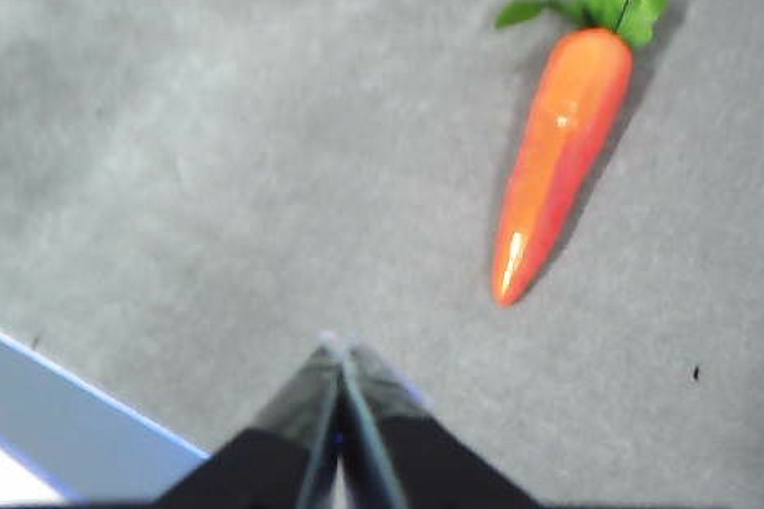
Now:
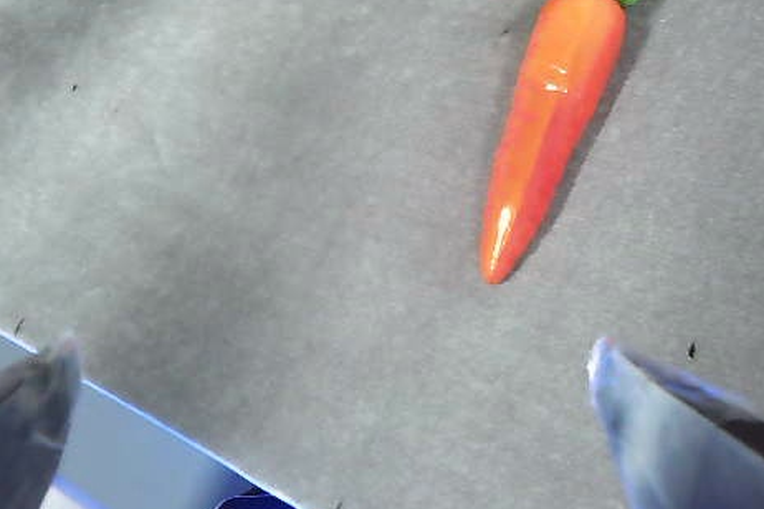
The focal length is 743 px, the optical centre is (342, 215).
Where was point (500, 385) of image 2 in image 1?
[510, 404]
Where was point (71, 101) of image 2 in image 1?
[96, 126]
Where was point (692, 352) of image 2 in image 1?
[696, 374]
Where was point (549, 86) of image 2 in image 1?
[560, 121]
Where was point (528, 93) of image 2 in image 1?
[540, 127]
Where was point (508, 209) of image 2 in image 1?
[520, 235]
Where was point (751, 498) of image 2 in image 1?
on the gripper
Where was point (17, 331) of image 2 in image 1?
[35, 344]
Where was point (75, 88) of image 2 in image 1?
[100, 114]
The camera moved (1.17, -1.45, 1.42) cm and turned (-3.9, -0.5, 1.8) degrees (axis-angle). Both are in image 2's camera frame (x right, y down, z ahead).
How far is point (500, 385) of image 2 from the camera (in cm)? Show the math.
Same point in image 1: (510, 404)
Lens distortion: small
Corrected for the turn = (510, 404) rotated by (3.9, 0.5, -1.8) degrees = (519, 346)
Disparity in y = 346 - 385 = -39 px
Pixels from centre = 346 - 215 = 131 px
Depth = (focal length · move down - pixels from centre · move ahead) / disparity = (743 · (-1.45) - 131 · 1.42) / (-39) = (-1077.35 - 186.02) / (-39) = -1263.37 / (-39) = 32.4 cm
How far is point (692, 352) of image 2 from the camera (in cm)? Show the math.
Same point in image 1: (696, 374)
Lens distortion: small
Corrected for the turn = (696, 374) rotated by (3.9, 0.5, -1.8) degrees = (704, 311)
Disparity in y = 311 - 352 = -41 px
Pixels from centre = 311 - 215 = 96 px
Depth = (focal length · move down - pixels from centre · move ahead) / disparity = (743 · (-1.45) - 96 · 1.42) / (-41) = (-1077.35 - 136.32) / (-41) = -1213.67 / (-41) = 29.6 cm
